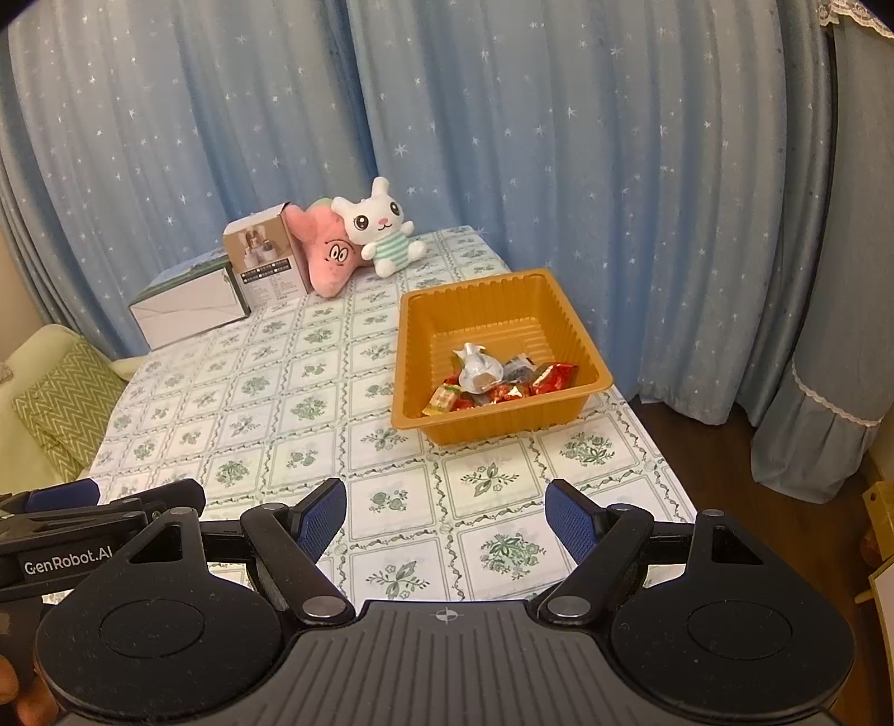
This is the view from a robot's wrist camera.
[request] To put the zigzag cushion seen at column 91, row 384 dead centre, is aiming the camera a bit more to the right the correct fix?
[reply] no
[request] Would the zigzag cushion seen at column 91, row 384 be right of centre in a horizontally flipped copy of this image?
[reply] yes
